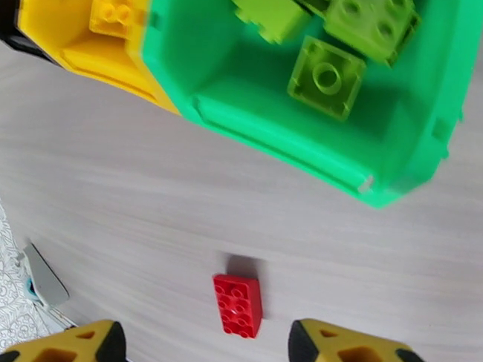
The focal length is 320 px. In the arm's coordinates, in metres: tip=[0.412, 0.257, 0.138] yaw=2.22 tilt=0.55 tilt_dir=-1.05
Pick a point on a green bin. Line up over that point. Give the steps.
Green bin: pixel (213, 72)
Going straight down, the gripper lands at: (318, 191)
Error right in the image: about -0.055 m
Error up in the image: about 0.071 m
Image right, in the arm's axes = (cos(yaw), sin(yaw)) = (cos(2.22), sin(2.22)) = (-0.605, 0.797)
Image up, in the arm's axes = (-sin(yaw), cos(yaw)) = (-0.797, -0.605)
Move = error right * image right + error up * image up = -0.055 * (-0.605, 0.797) + 0.071 * (-0.797, -0.605) = (-0.023, -0.087) m
New position = tip + move = (0.412, 0.257) + (-0.023, -0.087) = (0.389, 0.170) m
Distance to move = sqrt((-0.023)^2 + (-0.087)^2) = 0.090 m
Already lined up (within 0.02 m)? 0.090 >= 0.02, so no
